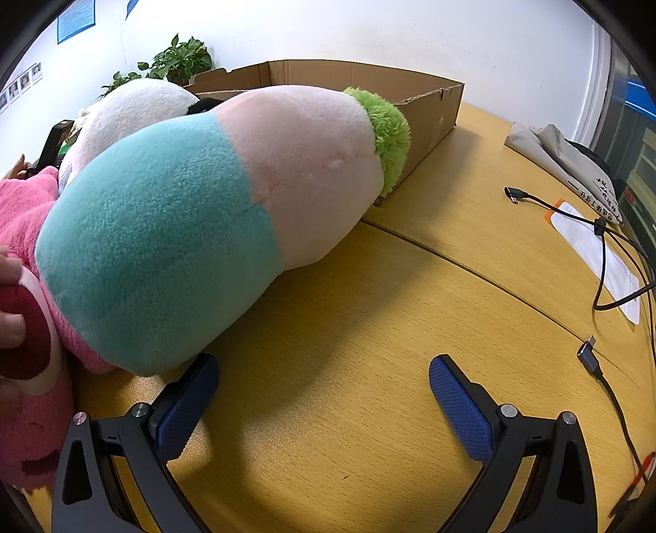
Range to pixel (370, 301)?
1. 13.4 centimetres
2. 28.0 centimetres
1
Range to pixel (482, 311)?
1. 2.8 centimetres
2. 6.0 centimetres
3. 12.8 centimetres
3
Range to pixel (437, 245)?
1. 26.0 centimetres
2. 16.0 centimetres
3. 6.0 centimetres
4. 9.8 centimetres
2
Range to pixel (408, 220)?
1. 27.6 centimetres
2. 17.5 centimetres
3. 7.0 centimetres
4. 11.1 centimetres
2
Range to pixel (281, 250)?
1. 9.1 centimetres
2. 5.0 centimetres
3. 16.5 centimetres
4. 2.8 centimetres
1
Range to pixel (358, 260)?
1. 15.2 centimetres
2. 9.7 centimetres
1
